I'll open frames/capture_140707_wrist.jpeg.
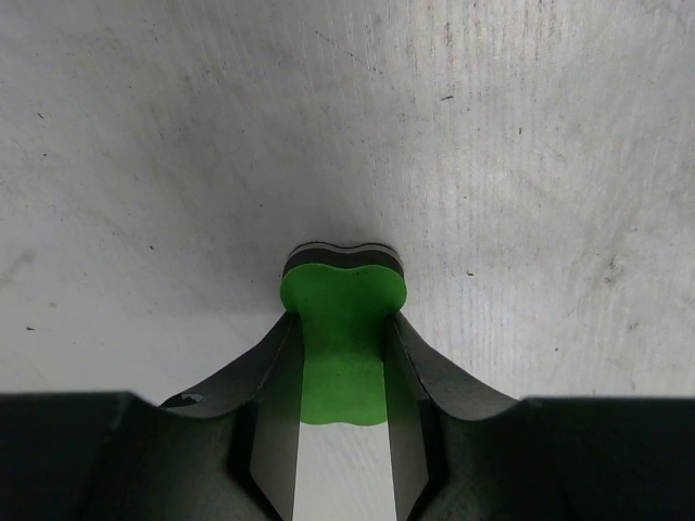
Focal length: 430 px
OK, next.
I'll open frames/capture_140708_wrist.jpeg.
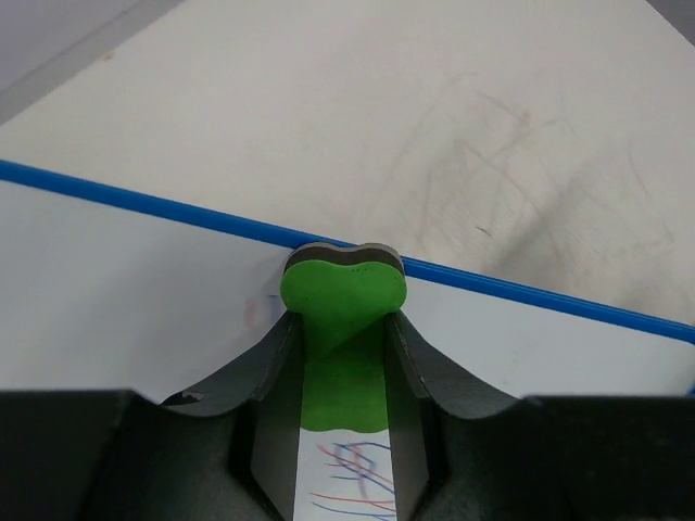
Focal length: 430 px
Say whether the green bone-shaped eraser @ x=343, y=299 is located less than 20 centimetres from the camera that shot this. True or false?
True
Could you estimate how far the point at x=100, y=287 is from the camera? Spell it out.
Sixteen centimetres
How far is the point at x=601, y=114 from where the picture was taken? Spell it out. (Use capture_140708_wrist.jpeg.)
Thirty-six centimetres
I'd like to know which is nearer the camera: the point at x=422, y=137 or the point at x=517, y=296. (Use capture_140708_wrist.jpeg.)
The point at x=517, y=296
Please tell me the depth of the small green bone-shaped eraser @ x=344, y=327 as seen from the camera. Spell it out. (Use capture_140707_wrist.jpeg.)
Fourteen centimetres
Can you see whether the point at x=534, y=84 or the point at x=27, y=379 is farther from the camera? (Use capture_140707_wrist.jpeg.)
The point at x=27, y=379
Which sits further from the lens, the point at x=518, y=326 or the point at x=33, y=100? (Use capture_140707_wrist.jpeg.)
The point at x=518, y=326
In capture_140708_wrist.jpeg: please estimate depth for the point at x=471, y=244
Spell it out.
Thirty-two centimetres
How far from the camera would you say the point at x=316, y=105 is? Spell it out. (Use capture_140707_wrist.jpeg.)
Twelve centimetres
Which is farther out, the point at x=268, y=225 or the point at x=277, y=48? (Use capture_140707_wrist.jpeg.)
The point at x=268, y=225
